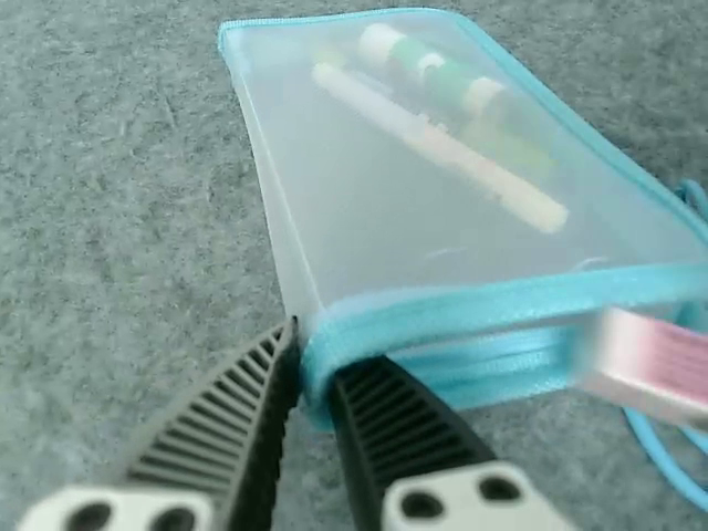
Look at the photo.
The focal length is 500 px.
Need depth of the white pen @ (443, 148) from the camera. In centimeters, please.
21.6 centimetres

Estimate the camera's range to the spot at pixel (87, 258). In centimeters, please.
21.0 centimetres

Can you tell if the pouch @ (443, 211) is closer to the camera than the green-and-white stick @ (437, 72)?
Yes

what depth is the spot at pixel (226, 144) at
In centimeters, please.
22.9 centimetres

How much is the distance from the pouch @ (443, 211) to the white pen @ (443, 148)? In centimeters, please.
3.5 centimetres

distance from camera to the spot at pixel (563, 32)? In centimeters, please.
23.8 centimetres

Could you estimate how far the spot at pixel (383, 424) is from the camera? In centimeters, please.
9.6 centimetres

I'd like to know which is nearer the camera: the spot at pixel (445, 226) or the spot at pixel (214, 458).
The spot at pixel (214, 458)

